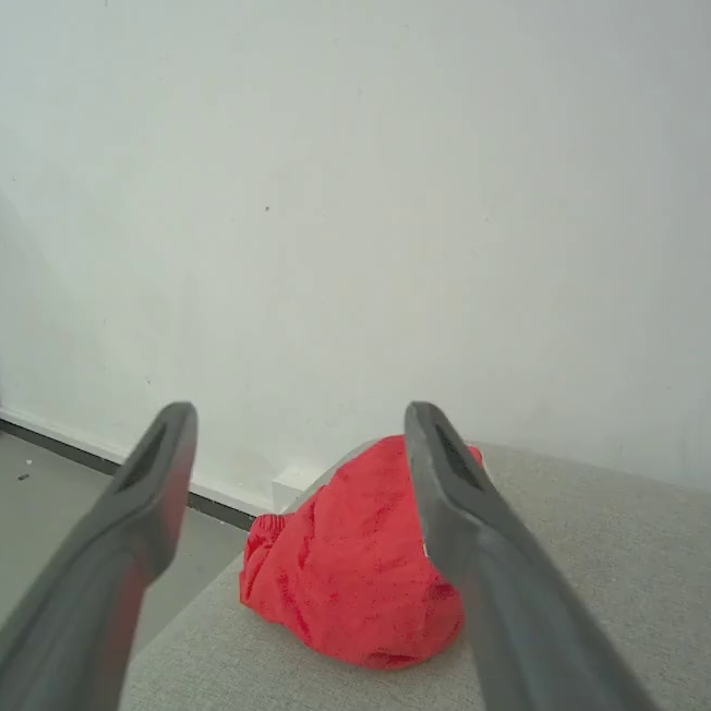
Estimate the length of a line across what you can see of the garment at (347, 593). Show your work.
Actual size ≈ 10.3 cm
Edge pixels: (313, 495), (374, 667)
Size in the image = sqrt((374 - 313)^2 + (667 - 495)^2) = 182 px
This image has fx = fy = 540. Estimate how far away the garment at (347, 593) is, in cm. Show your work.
Depth = focal length * actual size / size in the image = 540 * 10.3 / 182 = 30.6 cm
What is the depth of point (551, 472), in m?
0.455
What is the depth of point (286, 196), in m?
0.690
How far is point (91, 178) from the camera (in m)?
0.869
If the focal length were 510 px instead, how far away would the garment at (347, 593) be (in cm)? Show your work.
Depth = focal length * actual size / size in the image = 510 * 10.3 / 182 = 28.9 cm
